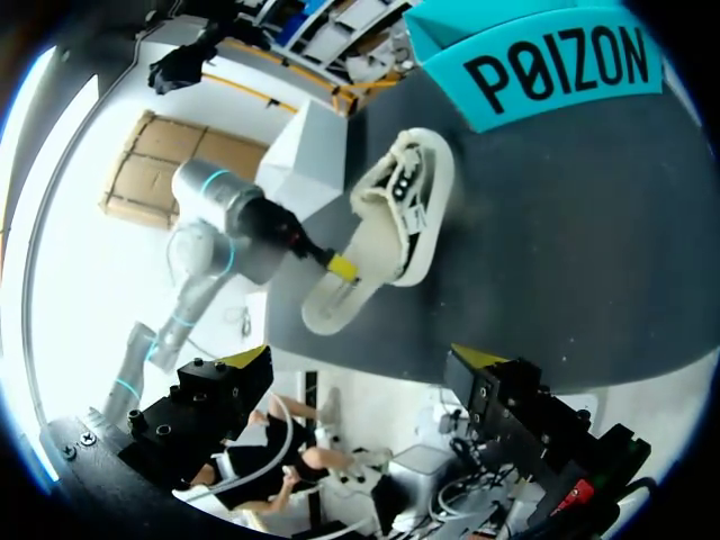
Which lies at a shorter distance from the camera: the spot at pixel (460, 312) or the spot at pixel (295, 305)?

Pretty sure it's the spot at pixel (460, 312).

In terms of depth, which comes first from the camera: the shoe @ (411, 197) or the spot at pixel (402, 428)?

the shoe @ (411, 197)

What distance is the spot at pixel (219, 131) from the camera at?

I'd estimate 134.4cm.

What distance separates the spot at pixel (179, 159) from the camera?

About 114.3cm from the camera.

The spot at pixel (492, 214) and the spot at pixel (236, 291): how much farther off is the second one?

Around 116.9cm deeper.

